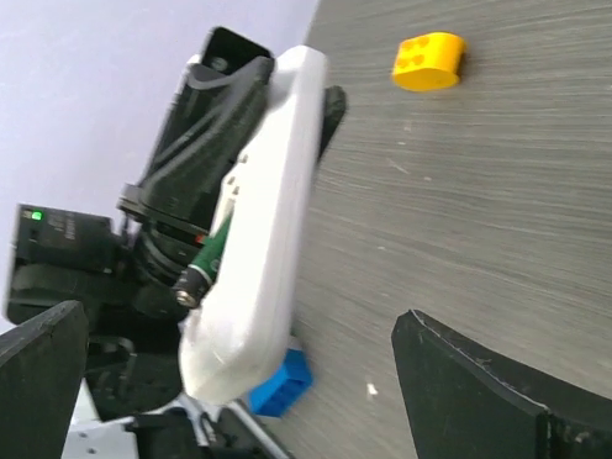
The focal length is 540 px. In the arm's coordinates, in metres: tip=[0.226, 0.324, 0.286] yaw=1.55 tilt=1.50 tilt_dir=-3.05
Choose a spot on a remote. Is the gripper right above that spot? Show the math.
Remote: pixel (273, 235)
Where the gripper would land: (238, 321)
Error right in the picture ≈ 0.016 m
Error up in the picture ≈ 0.021 m
Picture right, in the arm's axes = (cos(yaw), sin(yaw)) = (cos(1.55), sin(1.55)) = (0.021, 1.000)
Picture up, in the arm's axes = (-sin(yaw), cos(yaw)) = (-1.000, 0.021)
Move = error right * picture right + error up * picture up = 0.016 * (0.021, 1.000) + 0.021 * (-1.000, 0.021) = (-0.021, 0.016) m
New position = tip + move = (0.226, 0.324) + (-0.021, 0.016) = (0.205, 0.340) m
Length of the move = sqrt((-0.021)^2 + 0.016^2) = 0.026 m
Lined up (within 0.02 m)? 0.026 >= 0.02, so no
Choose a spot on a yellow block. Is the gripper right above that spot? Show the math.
Yellow block: pixel (428, 62)
Where the gripper would land: (238, 321)
Error right in the picture ≈ -0.044 m, after correcting for the viewing angle (in raw pixels, the point is right of the landing spot)
Error up in the picture ≈ 0.313 m
Picture right, in the arm's axes = (cos(yaw), sin(yaw)) = (cos(1.55), sin(1.55)) = (0.021, 1.000)
Picture up, in the arm's axes = (-sin(yaw), cos(yaw)) = (-1.000, 0.021)
Move = error right * picture right + error up * picture up = -0.044 * (0.021, 1.000) + 0.313 * (-1.000, 0.021) = (-0.314, -0.037) m
New position = tip + move = (0.226, 0.324) + (-0.314, -0.037) = (-0.088, 0.287) m
Length of the move = sqrt((-0.314)^2 + (-0.037)^2) = 0.316 m
Lined up (within 0.02 m)? 0.316 >= 0.02, so no
